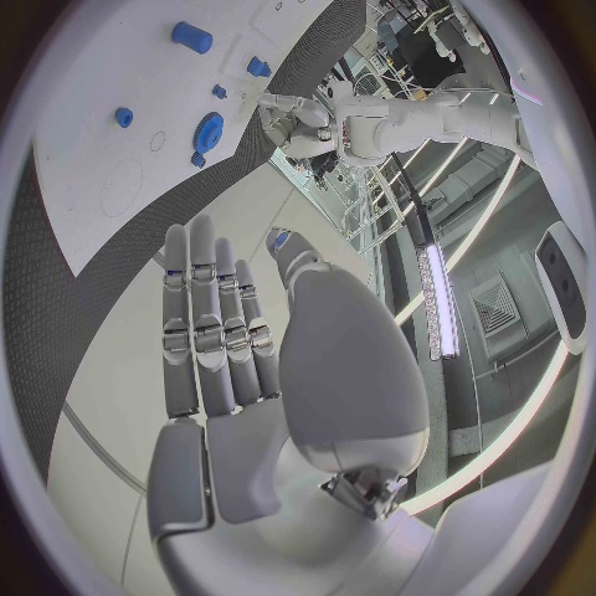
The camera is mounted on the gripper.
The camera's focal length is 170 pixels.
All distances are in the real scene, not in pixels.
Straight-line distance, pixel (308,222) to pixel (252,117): 1.0 m.
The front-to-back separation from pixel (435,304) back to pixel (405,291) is 1.6 m.
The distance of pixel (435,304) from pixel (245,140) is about 0.8 m.
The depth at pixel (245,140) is 0.4 m.
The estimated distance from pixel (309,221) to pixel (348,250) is 0.4 m.
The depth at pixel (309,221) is 1.2 m.
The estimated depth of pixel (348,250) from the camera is 1.3 m.
